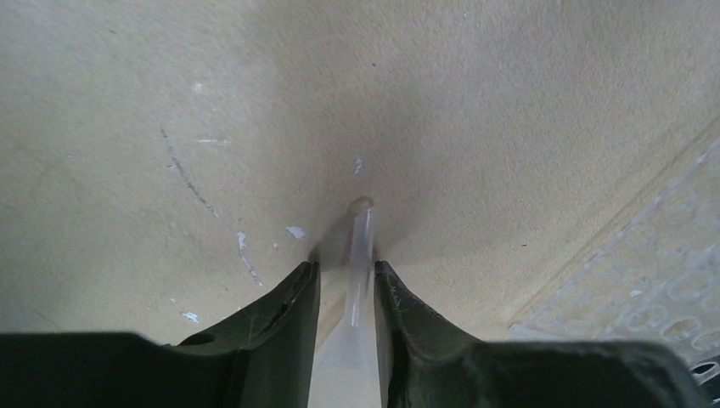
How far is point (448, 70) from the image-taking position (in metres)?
0.109

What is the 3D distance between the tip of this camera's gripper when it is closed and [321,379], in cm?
9.4

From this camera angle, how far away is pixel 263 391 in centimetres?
6.4

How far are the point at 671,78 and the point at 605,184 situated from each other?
0.131ft

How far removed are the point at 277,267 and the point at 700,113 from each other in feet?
0.538

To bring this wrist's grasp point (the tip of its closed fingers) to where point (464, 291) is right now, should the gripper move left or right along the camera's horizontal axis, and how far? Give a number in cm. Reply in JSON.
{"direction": "right", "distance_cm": 5.4}

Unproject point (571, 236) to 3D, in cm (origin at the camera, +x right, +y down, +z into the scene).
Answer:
(8.7, 1.2, 15.3)

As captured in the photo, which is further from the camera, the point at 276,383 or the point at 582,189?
the point at 582,189

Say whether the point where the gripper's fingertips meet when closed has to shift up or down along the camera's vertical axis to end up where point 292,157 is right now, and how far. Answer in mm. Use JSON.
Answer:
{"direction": "up", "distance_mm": 42}

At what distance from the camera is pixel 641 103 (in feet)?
0.392

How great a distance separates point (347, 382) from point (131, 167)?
160 millimetres

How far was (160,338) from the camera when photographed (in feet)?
0.571

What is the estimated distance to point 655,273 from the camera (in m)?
0.171

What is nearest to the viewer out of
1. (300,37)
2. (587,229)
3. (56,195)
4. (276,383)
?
(276,383)

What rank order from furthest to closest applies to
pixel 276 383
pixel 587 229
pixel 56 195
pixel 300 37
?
pixel 587 229 > pixel 56 195 > pixel 300 37 > pixel 276 383

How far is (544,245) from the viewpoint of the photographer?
0.508 ft

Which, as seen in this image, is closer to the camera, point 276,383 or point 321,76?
point 276,383

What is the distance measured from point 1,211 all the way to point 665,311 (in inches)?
11.68

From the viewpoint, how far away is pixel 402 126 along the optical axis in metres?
0.119

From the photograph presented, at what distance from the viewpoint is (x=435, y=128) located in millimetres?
120

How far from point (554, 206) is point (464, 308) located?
0.065 meters

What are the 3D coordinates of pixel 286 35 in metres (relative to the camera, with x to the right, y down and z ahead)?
(-0.022, -0.048, 0.100)

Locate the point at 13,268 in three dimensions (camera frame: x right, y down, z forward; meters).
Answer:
(-0.138, 0.024, 0.142)

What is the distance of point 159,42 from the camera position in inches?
3.90

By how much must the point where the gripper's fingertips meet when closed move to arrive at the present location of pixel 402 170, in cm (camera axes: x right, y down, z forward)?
(2.1, -3.8, -2.0)

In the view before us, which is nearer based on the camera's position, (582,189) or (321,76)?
(321,76)

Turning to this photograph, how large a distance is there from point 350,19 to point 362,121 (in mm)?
30
